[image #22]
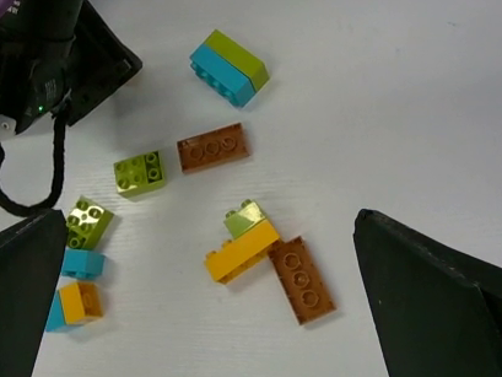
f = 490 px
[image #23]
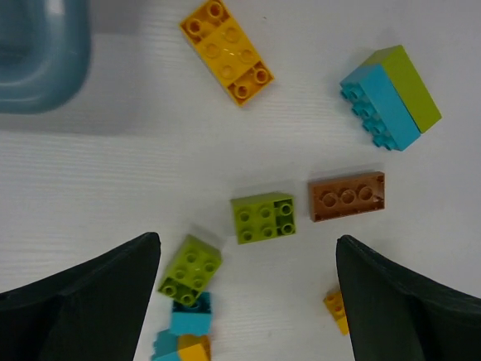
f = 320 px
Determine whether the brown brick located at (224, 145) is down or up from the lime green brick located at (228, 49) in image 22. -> down
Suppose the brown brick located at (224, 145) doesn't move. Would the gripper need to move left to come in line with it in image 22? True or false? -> false
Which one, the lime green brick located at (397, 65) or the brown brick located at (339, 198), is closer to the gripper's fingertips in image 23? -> the brown brick
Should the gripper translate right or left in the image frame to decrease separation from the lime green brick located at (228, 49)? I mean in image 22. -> right
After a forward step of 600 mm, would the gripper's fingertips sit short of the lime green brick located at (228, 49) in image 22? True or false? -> false
